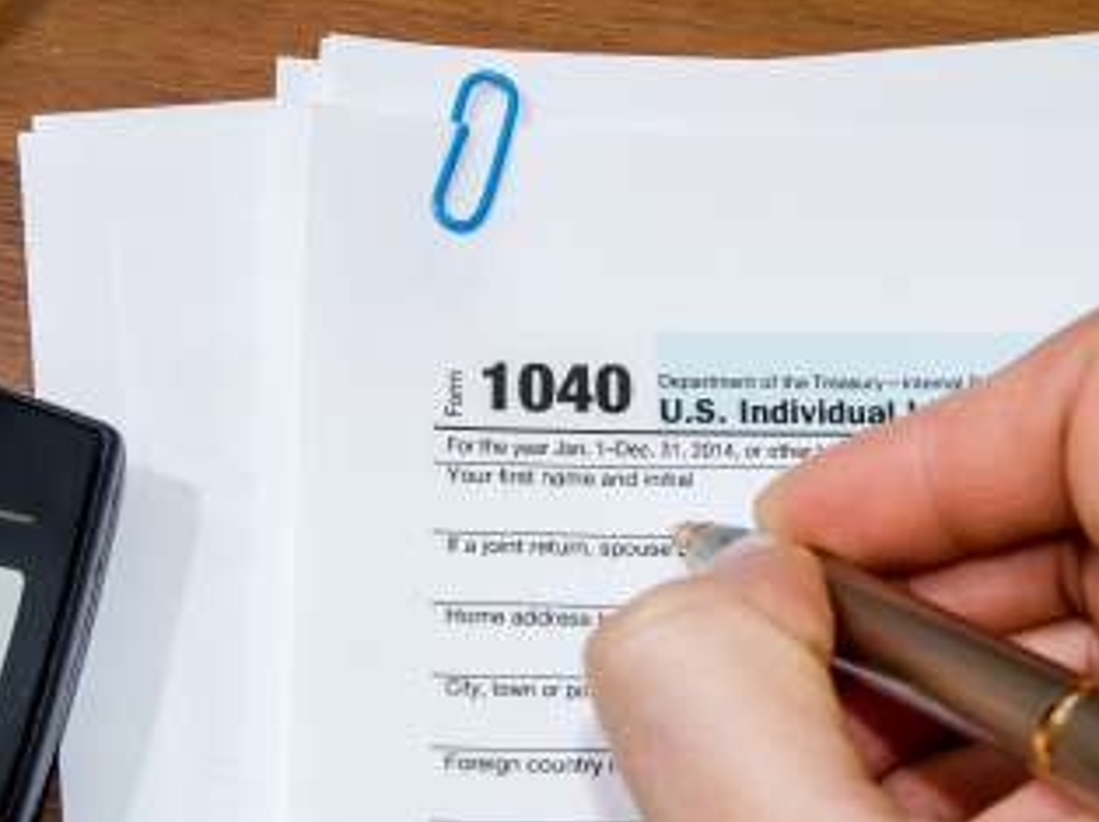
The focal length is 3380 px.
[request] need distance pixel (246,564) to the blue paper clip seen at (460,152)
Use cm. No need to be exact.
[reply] Roughly 7 cm.
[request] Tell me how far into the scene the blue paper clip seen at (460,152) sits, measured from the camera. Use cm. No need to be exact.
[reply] Roughly 49 cm.
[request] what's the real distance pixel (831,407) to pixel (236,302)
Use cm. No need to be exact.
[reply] Best guess: 9 cm.
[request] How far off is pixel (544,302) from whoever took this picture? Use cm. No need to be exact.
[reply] About 49 cm from the camera.
